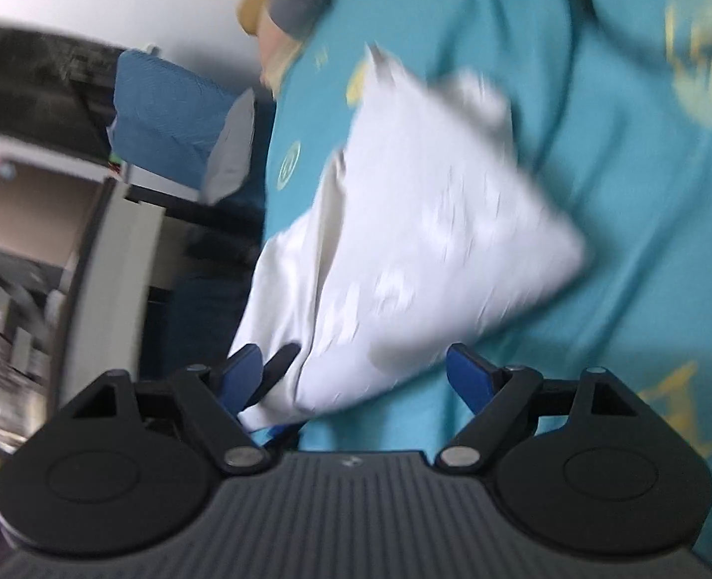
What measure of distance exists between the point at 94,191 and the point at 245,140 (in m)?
1.362

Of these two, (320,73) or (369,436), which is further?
(320,73)

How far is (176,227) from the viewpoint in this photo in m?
1.518

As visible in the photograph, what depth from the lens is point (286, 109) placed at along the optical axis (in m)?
0.648

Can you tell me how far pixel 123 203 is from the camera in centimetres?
81.4

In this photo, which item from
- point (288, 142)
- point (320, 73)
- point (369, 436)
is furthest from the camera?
point (288, 142)

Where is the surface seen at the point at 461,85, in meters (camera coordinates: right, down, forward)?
(0.069, -0.131, 0.207)

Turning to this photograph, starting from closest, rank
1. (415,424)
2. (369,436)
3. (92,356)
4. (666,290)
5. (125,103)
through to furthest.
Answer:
(666,290), (415,424), (369,436), (92,356), (125,103)

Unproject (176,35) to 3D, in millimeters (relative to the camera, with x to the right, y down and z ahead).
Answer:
(-667, -920, 999)

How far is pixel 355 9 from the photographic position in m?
0.477

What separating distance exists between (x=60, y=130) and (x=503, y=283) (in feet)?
7.361

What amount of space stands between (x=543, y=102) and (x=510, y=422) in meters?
0.192

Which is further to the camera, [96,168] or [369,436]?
[96,168]

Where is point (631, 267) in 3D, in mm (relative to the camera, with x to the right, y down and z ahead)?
(125, -7, 134)

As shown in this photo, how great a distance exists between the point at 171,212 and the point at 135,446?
3.293 feet

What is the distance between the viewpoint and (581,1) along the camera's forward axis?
172 millimetres

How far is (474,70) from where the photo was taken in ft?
0.767

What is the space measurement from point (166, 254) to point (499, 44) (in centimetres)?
162.9

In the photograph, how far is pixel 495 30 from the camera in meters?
0.220

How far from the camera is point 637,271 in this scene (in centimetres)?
13.1

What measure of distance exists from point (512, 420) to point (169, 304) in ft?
4.351

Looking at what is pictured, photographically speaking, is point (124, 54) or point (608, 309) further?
point (124, 54)

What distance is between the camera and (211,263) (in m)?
1.631
